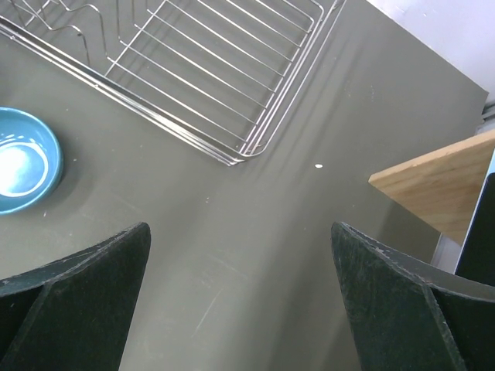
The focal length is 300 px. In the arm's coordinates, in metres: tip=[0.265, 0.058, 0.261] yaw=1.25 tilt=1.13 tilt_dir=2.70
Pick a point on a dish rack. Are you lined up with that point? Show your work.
Dish rack: at (215, 71)
Spot straight below the gripper: (192, 249)
Offset right in the image ≈ 0.021 m
Offset up in the image ≈ 0.251 m
Image right, in the arm's axes = (cos(yaw), sin(yaw)) = (cos(1.25), sin(1.25)) = (0.315, 0.949)
Image up, in the arm's axes = (-sin(yaw), cos(yaw)) = (-0.949, 0.315)
Move = offset right × image right + offset up × image up = 0.021 × (0.315, 0.949) + 0.251 × (-0.949, 0.315) = (-0.232, 0.099) m
New position = tip + move = (0.265, 0.058) + (-0.232, 0.099) = (0.033, 0.157) m
Length of the move = √((-0.232)² + 0.099²) = 0.252 m
Lined up (within 0.02 m)? 0.252 ≥ 0.02, so no
